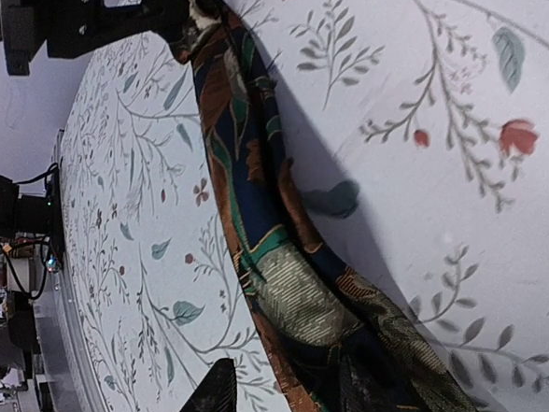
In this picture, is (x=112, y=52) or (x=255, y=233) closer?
(x=255, y=233)

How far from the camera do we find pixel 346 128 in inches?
4.24

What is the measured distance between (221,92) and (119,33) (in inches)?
3.48

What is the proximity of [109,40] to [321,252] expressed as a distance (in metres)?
0.17

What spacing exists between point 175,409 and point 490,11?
0.25m

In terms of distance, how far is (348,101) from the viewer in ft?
0.35

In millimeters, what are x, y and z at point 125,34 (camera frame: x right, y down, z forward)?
(-91, -104, 160)

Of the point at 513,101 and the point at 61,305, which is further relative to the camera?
the point at 61,305

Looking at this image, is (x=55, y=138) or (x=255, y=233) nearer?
(x=255, y=233)

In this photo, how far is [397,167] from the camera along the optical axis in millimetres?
94

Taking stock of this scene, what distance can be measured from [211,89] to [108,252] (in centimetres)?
18.4

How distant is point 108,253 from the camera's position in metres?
0.25

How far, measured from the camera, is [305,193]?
0.385ft

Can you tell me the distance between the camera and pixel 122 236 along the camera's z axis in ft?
0.76

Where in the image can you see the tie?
(291, 291)

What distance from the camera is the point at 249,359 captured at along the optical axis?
12.9 centimetres

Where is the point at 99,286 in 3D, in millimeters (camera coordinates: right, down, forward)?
(-166, 76, 265)

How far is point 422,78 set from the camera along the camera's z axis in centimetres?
9.0
